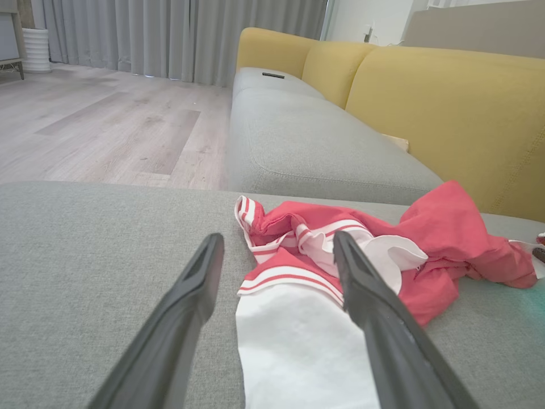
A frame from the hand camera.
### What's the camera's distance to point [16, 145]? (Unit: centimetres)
122.8 cm from the camera.

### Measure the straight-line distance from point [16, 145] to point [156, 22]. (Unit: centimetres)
About 251.8 cm, straight-line.

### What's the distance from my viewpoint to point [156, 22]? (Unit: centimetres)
306.5 cm.

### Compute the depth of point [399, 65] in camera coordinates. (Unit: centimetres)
I'd estimate 112.8 cm.

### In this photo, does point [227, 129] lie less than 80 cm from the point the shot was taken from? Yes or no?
no

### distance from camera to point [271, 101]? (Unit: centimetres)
I'd estimate 111.0 cm.

